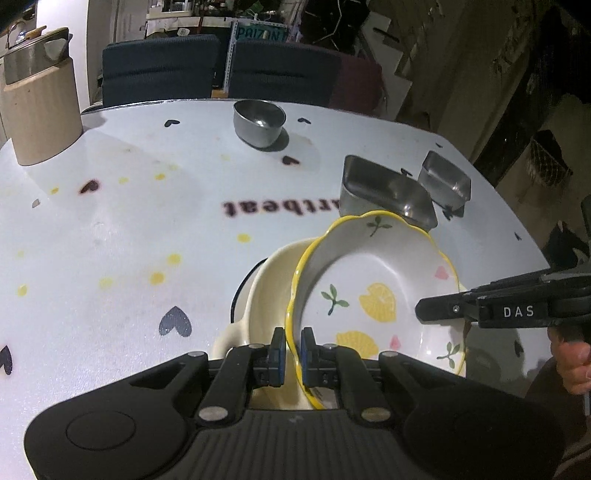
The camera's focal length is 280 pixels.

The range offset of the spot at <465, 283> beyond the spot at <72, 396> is 19.0 centimeters.
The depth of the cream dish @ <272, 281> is 18.3 centimeters.
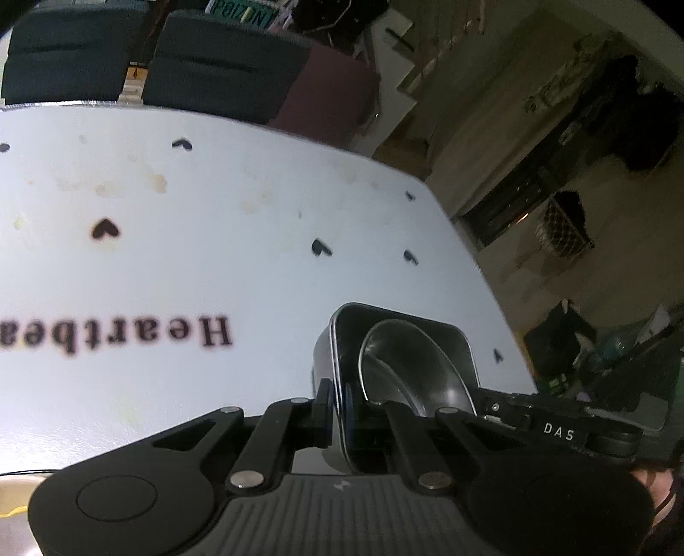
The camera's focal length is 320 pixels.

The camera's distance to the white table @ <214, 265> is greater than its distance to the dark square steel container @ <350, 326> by 9.1 centimeters.
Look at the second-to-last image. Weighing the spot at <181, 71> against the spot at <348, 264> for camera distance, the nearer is the spot at <348, 264>.
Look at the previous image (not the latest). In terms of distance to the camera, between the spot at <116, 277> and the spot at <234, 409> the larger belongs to the spot at <116, 277>.
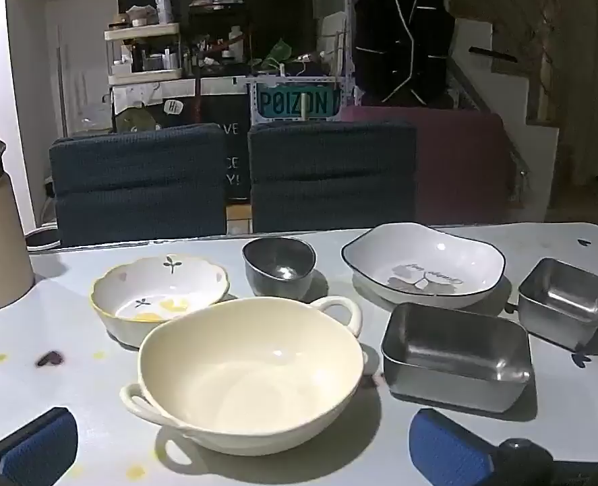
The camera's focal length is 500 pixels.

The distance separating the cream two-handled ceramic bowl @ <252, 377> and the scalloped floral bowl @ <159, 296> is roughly 18.1 centimeters.
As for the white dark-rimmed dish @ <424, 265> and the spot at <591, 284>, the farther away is the white dark-rimmed dish @ <424, 265>.
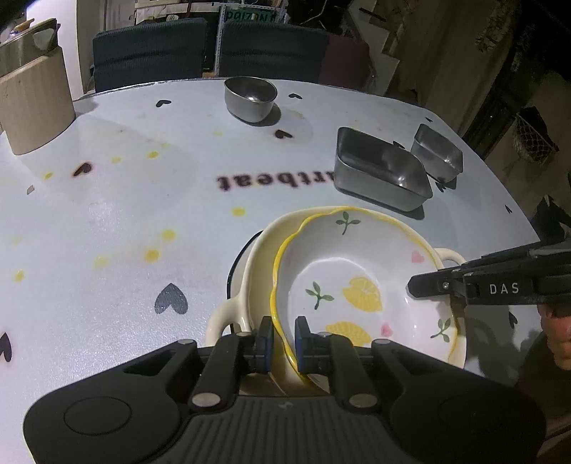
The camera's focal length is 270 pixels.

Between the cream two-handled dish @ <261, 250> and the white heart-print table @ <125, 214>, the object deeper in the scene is the white heart-print table.
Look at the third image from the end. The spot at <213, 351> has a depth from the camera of 23.3 centimeters.
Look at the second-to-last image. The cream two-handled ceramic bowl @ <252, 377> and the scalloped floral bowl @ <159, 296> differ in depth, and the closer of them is the cream two-handled ceramic bowl.
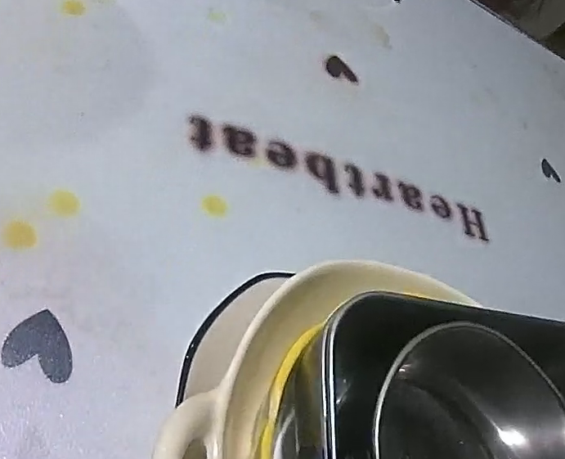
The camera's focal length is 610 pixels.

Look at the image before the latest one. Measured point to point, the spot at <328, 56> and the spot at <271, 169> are 179.6 centimeters apart.
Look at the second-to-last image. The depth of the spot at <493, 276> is 12.7 centimeters.
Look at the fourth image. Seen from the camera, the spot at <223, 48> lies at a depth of 63.7 centimeters.
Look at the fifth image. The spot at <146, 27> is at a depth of 34.8 centimeters.
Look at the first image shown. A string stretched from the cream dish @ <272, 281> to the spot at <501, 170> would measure 285.8 centimeters.
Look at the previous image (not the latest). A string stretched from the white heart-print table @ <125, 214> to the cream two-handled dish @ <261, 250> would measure 16.9 centimeters.
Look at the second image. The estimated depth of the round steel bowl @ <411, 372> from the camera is 20.0 centimeters.
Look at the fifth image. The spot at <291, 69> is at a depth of 39.7 centimeters.
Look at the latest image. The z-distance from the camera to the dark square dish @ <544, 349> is 21.3 centimeters.
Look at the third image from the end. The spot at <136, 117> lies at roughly 209.4 centimeters from the camera.
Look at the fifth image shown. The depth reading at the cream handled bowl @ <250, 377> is 18.4 centimeters.
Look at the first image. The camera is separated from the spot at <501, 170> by 197.4 centimeters.
